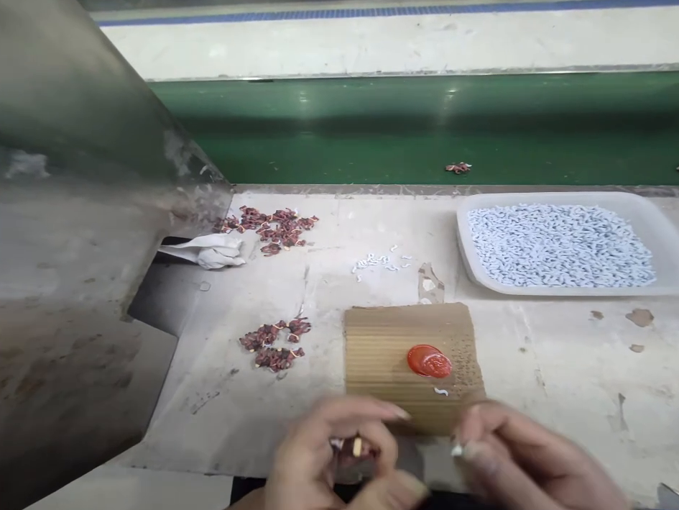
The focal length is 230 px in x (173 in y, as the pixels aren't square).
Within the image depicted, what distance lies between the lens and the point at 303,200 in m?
0.34

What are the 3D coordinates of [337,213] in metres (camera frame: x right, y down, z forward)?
(-0.002, -0.078, 0.329)

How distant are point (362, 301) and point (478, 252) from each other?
0.15 m

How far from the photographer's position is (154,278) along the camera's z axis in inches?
11.56

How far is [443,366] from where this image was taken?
0.665ft

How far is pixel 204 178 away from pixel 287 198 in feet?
0.35

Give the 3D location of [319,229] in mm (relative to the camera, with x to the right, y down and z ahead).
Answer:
(-28, -48, 318)

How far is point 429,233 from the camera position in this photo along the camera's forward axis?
31.2 centimetres

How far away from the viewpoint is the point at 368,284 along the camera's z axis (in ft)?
0.91

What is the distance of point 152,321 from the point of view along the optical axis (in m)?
0.27

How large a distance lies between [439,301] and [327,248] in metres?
0.16

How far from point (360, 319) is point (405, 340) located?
0.184 ft

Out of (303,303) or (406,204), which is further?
(406,204)

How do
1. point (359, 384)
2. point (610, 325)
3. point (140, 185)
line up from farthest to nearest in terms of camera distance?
point (610, 325) > point (359, 384) > point (140, 185)

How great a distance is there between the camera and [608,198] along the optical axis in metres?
0.29

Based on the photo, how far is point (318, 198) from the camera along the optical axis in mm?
342

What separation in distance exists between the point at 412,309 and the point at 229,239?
25.0 centimetres

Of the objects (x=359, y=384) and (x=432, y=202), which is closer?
(x=359, y=384)

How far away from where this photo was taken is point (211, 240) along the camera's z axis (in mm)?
265

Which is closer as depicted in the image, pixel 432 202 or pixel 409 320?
pixel 409 320

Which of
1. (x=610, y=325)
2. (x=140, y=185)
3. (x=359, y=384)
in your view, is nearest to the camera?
(x=140, y=185)

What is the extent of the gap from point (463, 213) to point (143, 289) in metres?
0.41

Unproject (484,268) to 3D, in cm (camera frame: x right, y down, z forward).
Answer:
(15.4, 1.9, 24.1)
